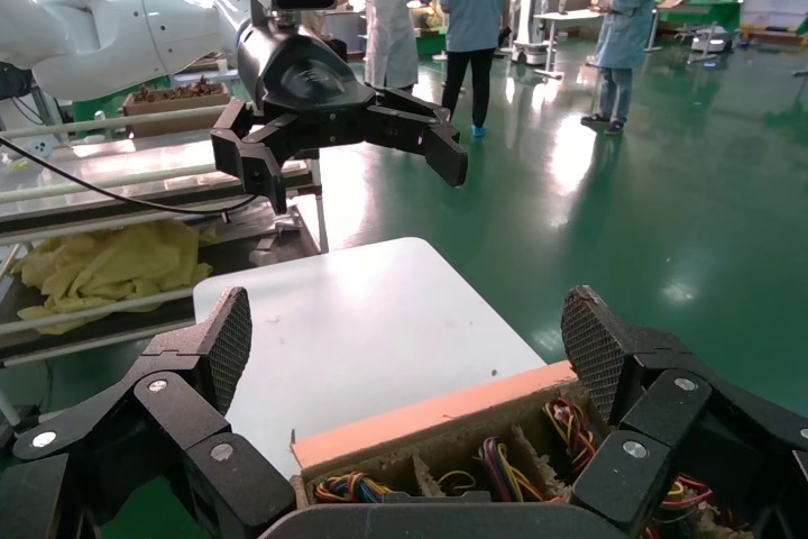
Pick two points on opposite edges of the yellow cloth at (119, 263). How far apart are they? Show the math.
Actual size ≈ 59.5 cm
Endpoints: (23, 282), (196, 249)
Size in pixels = sqrt((196 - 23)^2 + (282 - 249)^2) = 176 px
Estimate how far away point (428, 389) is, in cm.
82.1
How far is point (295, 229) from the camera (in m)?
2.12
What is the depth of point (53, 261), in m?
1.67
